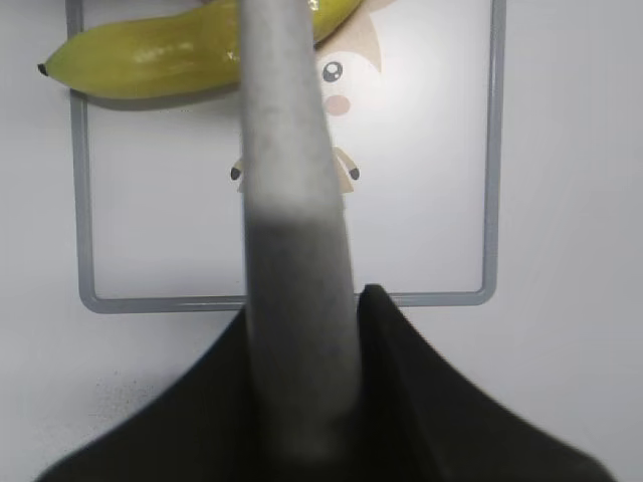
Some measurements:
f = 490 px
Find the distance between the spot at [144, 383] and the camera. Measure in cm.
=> 27.3 centimeters
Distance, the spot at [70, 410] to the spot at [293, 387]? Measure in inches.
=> 9.6 inches
